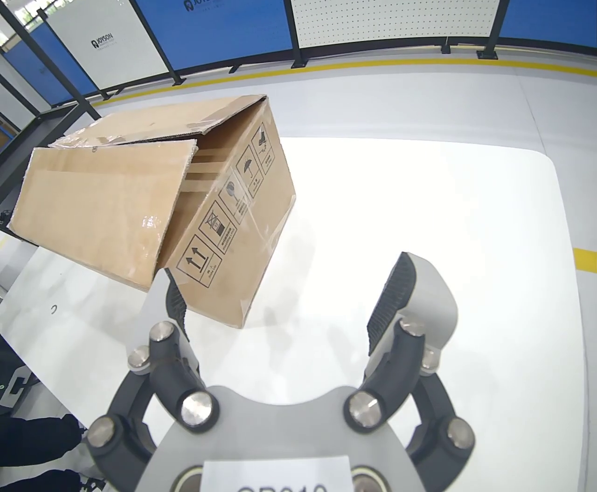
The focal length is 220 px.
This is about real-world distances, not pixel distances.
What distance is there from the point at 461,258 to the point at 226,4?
8.879ft

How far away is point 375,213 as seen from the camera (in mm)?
333

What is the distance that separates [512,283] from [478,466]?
0.620 feet

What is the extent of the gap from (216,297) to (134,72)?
3.599m

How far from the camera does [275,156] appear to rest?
296 millimetres

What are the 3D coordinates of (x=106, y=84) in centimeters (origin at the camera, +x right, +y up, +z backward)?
(-238.3, 211.3, -273.6)

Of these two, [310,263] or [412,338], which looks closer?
[412,338]

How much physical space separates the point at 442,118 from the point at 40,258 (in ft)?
6.218

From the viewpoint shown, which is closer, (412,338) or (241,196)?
(412,338)

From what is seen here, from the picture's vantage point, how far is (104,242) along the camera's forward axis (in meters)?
0.195

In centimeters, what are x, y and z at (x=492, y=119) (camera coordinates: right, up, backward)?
(119.6, 74.2, -120.2)

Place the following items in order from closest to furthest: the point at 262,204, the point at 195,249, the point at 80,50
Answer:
the point at 195,249 → the point at 262,204 → the point at 80,50

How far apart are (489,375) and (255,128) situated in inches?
13.94

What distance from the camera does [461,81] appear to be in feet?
4.688

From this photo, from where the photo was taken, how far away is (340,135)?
143.6cm

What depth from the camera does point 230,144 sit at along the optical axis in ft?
0.753

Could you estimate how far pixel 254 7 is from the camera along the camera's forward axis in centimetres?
176.8

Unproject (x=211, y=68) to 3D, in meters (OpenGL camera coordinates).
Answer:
(-0.844, 1.914, -2.337)

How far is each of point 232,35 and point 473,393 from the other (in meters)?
2.892

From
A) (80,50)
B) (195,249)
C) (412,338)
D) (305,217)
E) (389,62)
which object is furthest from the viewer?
(80,50)

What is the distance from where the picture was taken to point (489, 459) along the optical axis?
0.590ft

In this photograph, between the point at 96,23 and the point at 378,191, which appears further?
the point at 96,23

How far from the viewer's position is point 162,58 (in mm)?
2309
